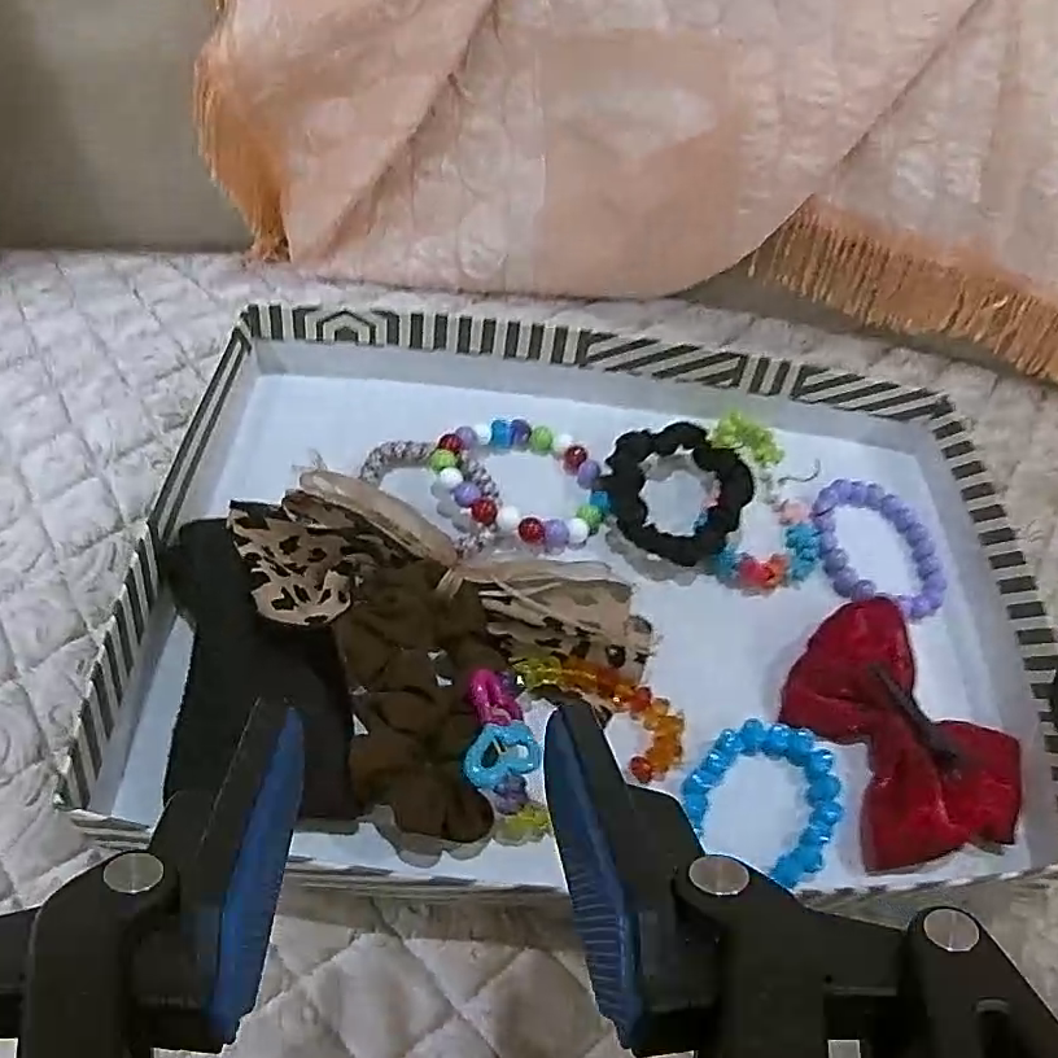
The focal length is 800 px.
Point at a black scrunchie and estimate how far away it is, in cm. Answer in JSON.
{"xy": [625, 494], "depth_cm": 29.4}
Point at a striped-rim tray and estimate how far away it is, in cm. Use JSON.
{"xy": [560, 339], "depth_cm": 32.6}
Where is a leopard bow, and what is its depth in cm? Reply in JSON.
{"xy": [288, 572], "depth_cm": 23.4}
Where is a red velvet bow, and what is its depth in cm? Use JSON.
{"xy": [846, 676], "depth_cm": 24.3}
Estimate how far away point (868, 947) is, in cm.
6.8
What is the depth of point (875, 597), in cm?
26.8
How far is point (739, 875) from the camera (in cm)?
7.6
